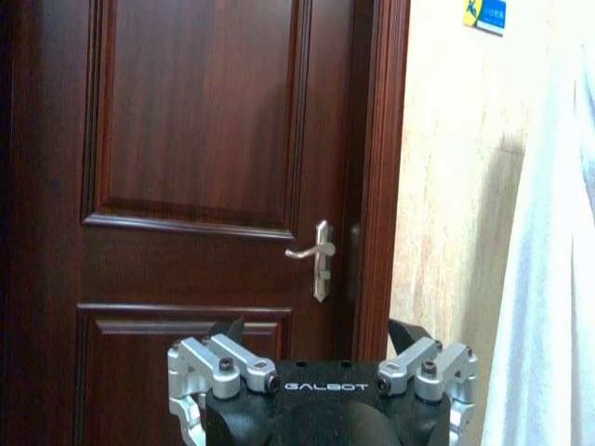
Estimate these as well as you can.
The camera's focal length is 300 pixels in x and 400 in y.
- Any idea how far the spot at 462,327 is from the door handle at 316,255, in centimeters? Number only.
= 38.1
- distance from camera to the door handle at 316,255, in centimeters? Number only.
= 71.4
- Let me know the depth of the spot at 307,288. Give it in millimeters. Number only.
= 722
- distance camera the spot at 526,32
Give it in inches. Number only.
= 29.8
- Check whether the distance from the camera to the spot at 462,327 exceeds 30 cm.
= Yes
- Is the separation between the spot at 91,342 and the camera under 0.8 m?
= Yes
